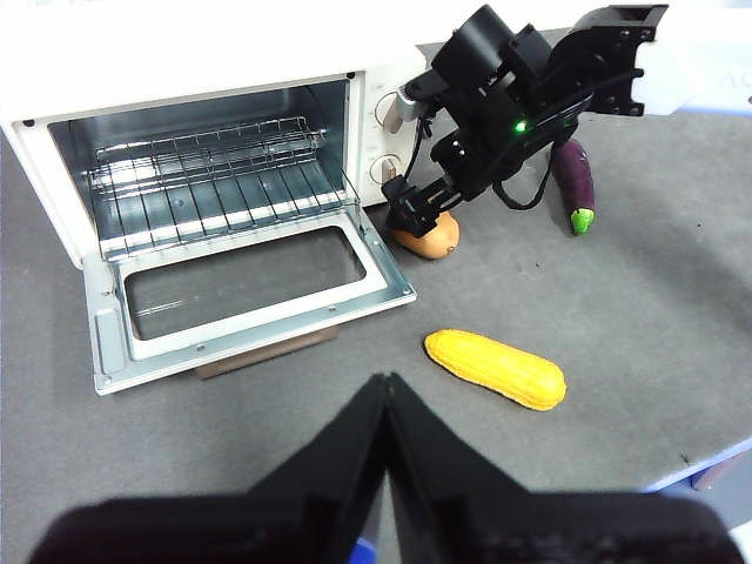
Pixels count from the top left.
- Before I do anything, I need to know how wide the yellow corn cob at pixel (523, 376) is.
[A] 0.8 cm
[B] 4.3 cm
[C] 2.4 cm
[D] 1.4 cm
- B
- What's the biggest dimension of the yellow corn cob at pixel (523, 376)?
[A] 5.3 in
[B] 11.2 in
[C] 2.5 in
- A
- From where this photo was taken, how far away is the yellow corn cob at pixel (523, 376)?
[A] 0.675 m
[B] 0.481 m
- B
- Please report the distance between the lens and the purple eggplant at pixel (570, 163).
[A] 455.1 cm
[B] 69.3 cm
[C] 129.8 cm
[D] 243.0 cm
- B
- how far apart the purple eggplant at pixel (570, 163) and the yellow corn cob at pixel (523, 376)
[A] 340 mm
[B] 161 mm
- A
